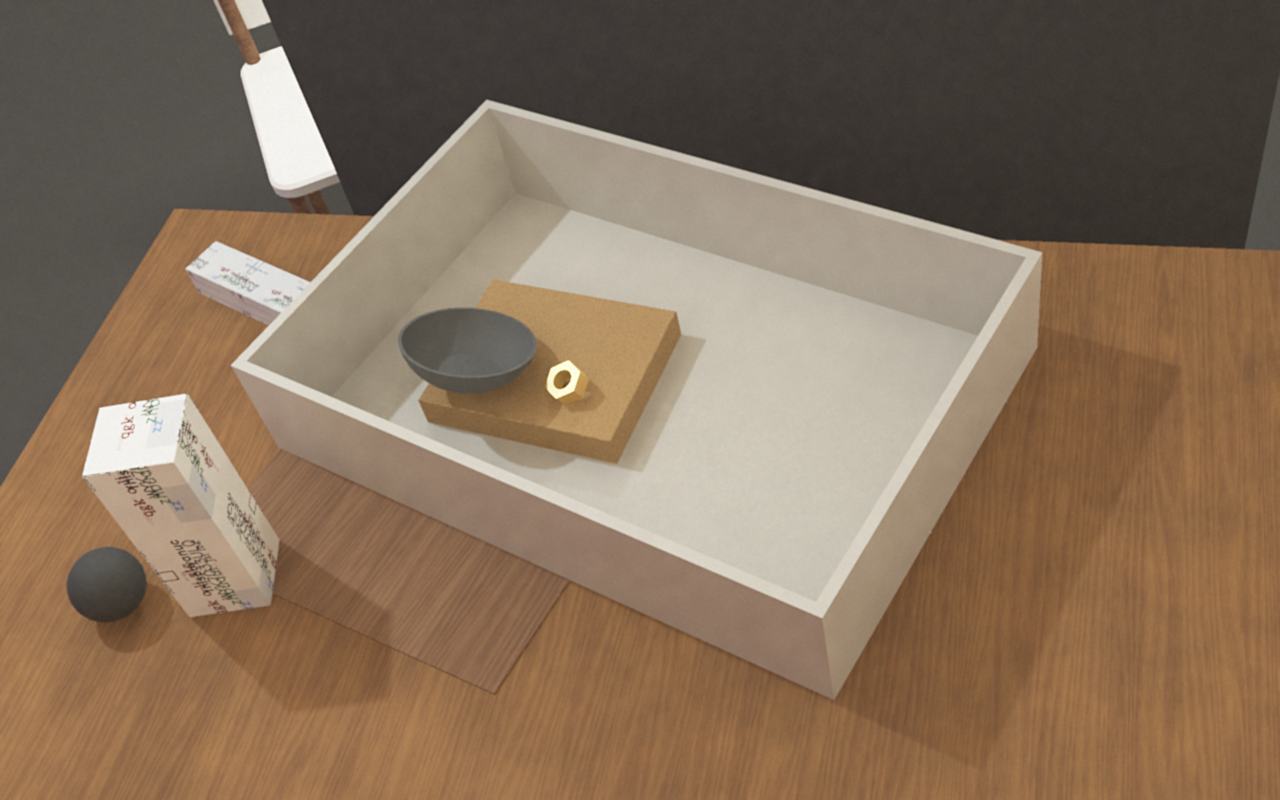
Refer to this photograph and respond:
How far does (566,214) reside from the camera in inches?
60.28

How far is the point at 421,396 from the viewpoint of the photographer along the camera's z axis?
1.348 m

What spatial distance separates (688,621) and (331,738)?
0.307 meters

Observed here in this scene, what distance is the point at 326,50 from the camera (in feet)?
6.133

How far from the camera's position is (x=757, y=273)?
142.4 centimetres

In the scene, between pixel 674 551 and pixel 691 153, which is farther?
pixel 691 153

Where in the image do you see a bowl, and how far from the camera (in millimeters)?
[467, 349], 1367 millimeters

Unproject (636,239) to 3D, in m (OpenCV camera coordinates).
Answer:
(-0.004, -0.166, 1.487)

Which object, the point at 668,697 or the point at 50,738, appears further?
the point at 50,738

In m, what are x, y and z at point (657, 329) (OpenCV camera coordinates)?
(0.016, -0.066, 1.351)

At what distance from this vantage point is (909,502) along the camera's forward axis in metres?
1.117

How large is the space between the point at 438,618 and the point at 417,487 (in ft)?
0.390

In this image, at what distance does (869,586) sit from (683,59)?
86.2 cm

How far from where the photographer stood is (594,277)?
4.793 ft

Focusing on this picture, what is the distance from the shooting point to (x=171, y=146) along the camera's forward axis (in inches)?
130.09

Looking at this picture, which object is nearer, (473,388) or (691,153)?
(473,388)

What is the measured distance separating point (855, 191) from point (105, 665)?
3.513ft

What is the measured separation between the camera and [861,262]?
52.64 inches
